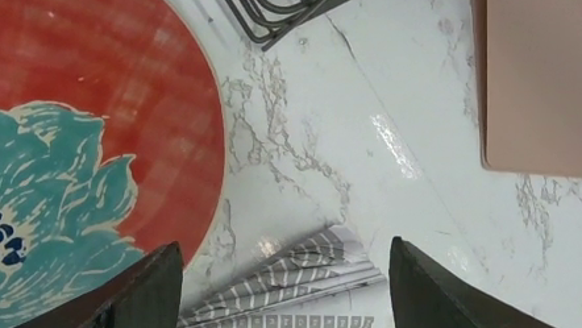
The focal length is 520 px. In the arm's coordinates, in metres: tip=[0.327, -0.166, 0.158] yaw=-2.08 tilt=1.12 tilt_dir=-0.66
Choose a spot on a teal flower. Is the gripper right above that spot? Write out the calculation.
Teal flower: pixel (19, 109)
Spot straight below the gripper: (208, 277)
Error right in the image: about -0.100 m
Error up in the image: about 0.081 m
Image right, in the arm's axes = (cos(yaw), sin(yaw)) = (cos(-2.08), sin(-2.08)) = (-0.487, -0.873)
Image up, in the arm's axes = (-sin(yaw), cos(yaw)) = (0.873, -0.487)
Move = error right * image right + error up * image up = -0.100 * (-0.487, -0.873) + 0.081 * (0.873, -0.487) = (0.119, 0.048) m
New position = tip + move = (0.327, -0.166) + (0.119, 0.048) = (0.446, -0.118) m
Distance to move = sqrt(0.119^2 + 0.048^2) = 0.128 m
Lined up (within 0.02 m)? 0.128 >= 0.02, so no
